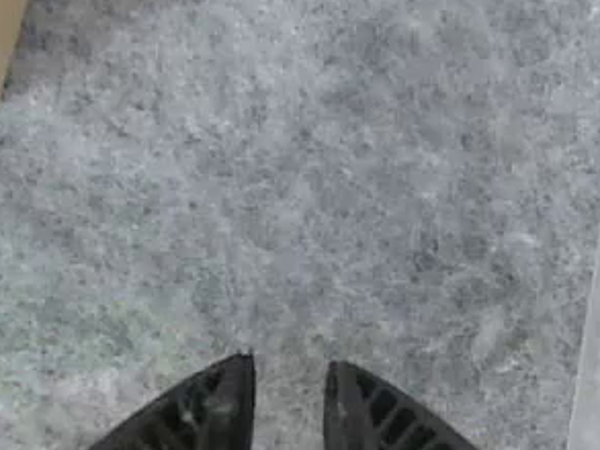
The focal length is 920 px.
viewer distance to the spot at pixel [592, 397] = 0.165 m
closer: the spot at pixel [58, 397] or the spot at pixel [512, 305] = the spot at pixel [58, 397]
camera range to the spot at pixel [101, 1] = 0.158 m
